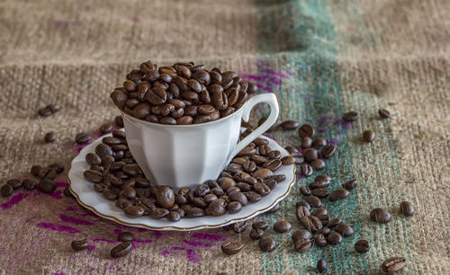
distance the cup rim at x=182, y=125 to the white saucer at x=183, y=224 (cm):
5.9
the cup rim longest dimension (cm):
7.2
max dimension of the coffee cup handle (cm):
5.4
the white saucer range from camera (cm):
49.3
